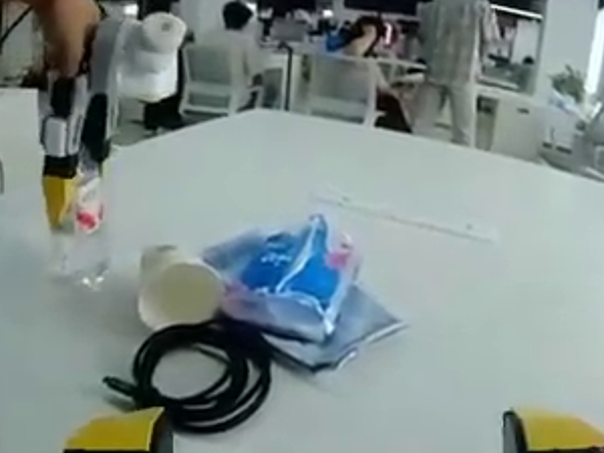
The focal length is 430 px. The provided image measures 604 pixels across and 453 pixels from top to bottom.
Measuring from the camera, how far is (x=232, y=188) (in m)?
0.69

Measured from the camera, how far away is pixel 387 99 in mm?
2618

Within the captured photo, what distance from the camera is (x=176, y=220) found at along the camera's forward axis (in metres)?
0.56

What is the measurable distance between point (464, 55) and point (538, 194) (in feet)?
6.79

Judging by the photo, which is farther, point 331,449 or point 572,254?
point 572,254

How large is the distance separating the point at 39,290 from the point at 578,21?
6.07 metres

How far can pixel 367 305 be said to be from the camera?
385mm

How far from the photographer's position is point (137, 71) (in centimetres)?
30.7

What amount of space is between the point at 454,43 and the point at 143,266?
269.4 centimetres

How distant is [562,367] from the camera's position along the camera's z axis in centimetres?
32.8

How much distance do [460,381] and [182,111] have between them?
3.18 metres

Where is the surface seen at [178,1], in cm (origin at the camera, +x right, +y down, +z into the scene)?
(-112.8, -198.7, 328.6)

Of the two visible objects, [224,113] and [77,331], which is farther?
[224,113]

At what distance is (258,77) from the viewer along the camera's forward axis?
10.809 ft

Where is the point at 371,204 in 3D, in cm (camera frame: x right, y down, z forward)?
(10.8, -3.5, 66.0)

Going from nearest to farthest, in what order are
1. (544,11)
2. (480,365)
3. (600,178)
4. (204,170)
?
(480,365) → (204,170) → (600,178) → (544,11)

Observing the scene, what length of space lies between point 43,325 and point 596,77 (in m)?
6.37

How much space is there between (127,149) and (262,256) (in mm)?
588

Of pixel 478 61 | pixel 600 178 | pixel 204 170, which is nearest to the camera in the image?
pixel 204 170

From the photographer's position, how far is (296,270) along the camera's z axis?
0.37 meters

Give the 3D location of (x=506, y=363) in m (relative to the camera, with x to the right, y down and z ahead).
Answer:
(0.182, 0.124, 0.338)

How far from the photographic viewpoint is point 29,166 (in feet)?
6.11

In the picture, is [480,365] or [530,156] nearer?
[480,365]
